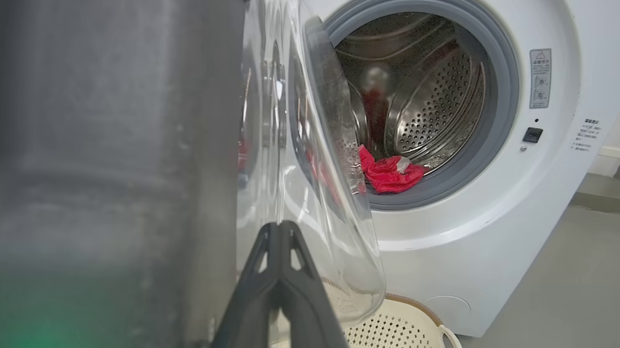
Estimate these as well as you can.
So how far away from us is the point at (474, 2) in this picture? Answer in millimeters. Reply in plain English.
From where the picture was taken, the point at (474, 2) is about 393 millimeters away.
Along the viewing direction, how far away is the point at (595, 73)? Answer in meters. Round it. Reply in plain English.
The point at (595, 73) appears at a camera distance of 0.40 meters.
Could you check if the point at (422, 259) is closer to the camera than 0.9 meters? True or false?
True.
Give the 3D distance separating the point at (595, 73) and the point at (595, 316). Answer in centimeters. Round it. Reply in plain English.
Straight-line distance, the point at (595, 73) to the point at (595, 316): 69 centimeters.
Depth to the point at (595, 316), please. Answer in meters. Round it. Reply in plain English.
The depth of the point at (595, 316) is 0.76 meters.
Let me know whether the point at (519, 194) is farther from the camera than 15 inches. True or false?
True.
